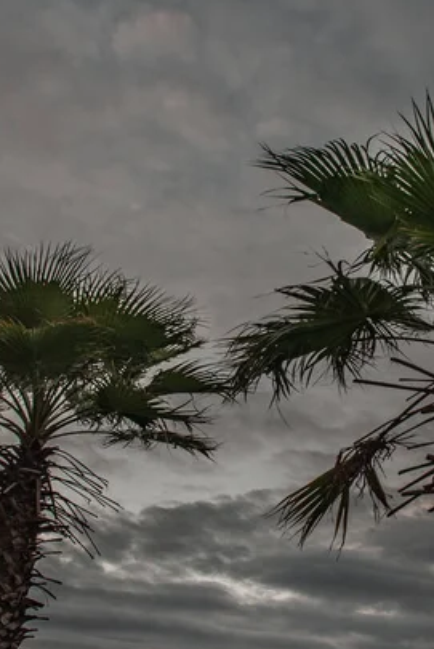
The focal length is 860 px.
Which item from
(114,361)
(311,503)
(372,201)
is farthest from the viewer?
(114,361)

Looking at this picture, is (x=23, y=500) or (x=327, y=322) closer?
(x=327, y=322)

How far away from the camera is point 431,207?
246 inches

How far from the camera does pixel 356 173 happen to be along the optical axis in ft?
23.7

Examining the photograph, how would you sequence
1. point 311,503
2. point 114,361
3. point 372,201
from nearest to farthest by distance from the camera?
point 372,201
point 311,503
point 114,361

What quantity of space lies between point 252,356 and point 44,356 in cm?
247

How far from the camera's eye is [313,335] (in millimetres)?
7615

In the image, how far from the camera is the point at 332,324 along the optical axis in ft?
24.6

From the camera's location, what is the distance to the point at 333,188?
7330 millimetres

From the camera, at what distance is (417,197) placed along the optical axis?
20.6 feet

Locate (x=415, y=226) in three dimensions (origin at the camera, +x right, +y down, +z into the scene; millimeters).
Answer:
(1493, -734, 6417)

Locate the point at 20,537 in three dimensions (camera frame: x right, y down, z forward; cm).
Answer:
(-221, 239, 966)

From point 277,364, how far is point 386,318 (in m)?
1.16

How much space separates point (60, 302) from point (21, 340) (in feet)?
3.16

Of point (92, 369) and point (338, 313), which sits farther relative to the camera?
point (92, 369)

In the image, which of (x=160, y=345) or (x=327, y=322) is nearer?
(x=327, y=322)

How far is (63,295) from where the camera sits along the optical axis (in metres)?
9.68

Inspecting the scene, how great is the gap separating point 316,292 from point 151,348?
10.9 feet

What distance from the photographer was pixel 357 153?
7305 mm

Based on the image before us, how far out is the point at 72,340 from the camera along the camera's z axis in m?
9.01

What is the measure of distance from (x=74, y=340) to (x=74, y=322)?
28cm

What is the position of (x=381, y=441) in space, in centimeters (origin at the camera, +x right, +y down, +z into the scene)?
(152, 108, 782)

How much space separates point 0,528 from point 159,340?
2784 millimetres
